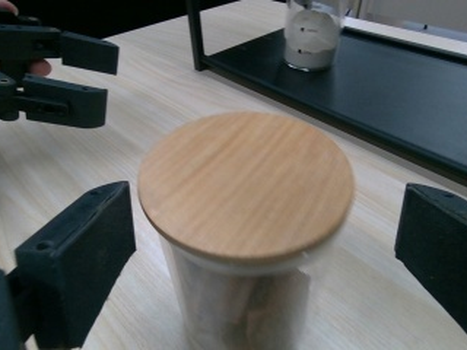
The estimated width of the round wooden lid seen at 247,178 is 64 millimetres.
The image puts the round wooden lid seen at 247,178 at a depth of 98 millimetres.
